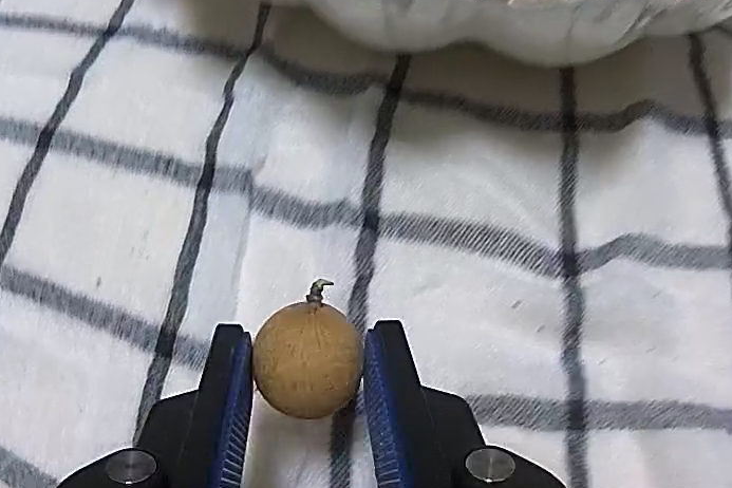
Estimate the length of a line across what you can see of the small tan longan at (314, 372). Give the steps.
Physical size ≈ 2.2 cm
Edges: (280, 308), (335, 413)
Apparent size = √((335 - 280)² + (413 - 308)²) = 119 px
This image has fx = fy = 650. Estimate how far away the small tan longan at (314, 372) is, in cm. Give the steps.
Distance = focal length × physical size / apparent size = 650 × 2.2 / 119 = 12.0 cm
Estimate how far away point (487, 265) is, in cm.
17.7
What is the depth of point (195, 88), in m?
0.220
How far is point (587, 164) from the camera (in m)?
0.193
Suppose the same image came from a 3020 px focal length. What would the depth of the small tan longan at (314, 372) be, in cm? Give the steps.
Distance = focal length × physical size / apparent size = 3020 × 2.2 / 119 = 55.8 cm
